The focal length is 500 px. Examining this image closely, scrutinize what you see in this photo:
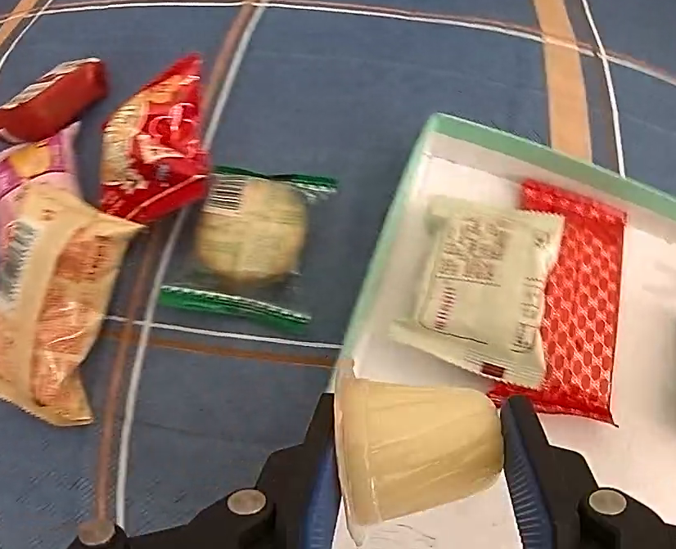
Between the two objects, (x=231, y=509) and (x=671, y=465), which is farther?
(x=671, y=465)

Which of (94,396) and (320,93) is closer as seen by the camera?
(94,396)

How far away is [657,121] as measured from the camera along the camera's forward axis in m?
0.272

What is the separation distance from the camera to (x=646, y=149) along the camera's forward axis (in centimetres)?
26.3

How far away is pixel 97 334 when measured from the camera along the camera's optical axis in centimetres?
21.9

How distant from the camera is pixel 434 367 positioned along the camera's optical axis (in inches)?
8.25

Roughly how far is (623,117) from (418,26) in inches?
5.75

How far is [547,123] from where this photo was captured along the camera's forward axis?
26.8 cm

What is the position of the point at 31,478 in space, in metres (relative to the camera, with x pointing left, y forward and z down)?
(0.147, 0.190, 0.092)

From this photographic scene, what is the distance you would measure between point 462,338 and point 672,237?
147 millimetres

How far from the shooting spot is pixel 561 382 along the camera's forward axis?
193 millimetres

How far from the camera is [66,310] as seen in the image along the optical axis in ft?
0.607

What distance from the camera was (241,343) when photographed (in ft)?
0.715

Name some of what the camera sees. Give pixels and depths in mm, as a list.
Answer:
- blue plaid counter (340, 45): 289 mm
- red crinkled bag (152, 148): 210 mm
- red patterned packet (578, 306): 210 mm
- green-rimmed tray (634, 188): 222 mm
- pale yellow jelly cup (417, 457): 102 mm
- pale cream packet (479, 282): 201 mm

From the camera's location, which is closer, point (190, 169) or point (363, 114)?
point (190, 169)

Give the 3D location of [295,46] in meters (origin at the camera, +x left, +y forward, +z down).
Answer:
(0.030, 0.289, -0.140)

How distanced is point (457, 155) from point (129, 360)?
189mm

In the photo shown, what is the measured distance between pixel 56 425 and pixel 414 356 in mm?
170
